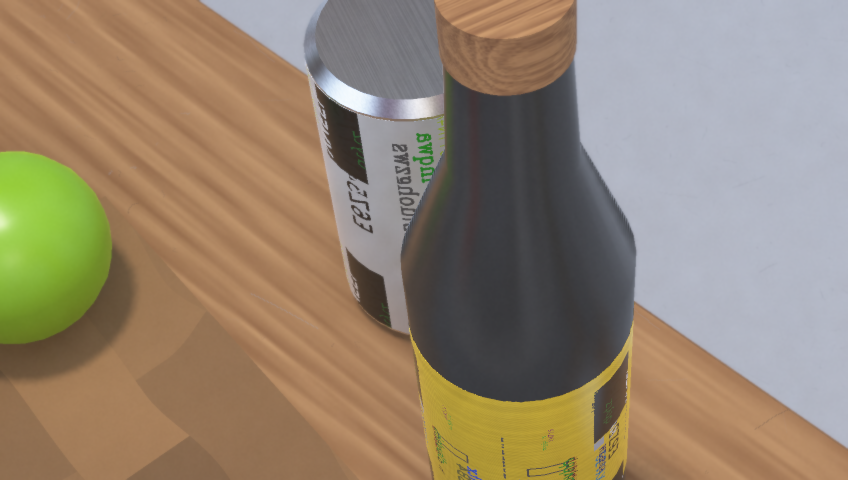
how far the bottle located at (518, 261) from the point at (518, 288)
0.8 centimetres

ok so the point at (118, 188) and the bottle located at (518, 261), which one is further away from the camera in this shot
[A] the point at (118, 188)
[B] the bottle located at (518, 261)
A

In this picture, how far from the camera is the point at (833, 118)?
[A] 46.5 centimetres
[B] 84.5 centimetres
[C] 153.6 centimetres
C

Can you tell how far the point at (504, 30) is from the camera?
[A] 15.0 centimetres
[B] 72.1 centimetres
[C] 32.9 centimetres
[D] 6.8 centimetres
C

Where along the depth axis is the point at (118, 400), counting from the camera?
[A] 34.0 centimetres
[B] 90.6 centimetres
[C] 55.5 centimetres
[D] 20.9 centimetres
C

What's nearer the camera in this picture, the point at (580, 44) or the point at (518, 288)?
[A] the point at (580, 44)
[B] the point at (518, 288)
B

